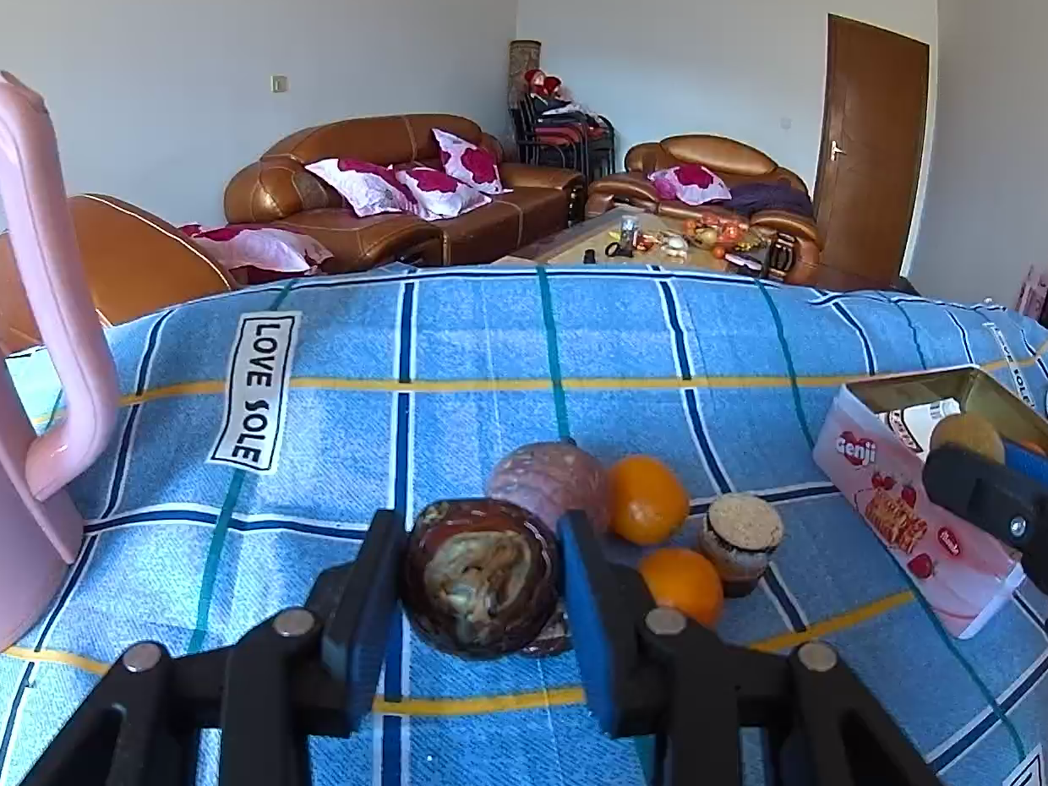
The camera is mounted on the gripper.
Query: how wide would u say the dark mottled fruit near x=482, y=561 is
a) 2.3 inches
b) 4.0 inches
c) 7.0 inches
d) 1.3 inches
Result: d) 1.3 inches
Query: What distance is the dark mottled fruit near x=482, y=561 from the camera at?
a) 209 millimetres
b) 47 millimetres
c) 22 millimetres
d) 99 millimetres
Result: d) 99 millimetres
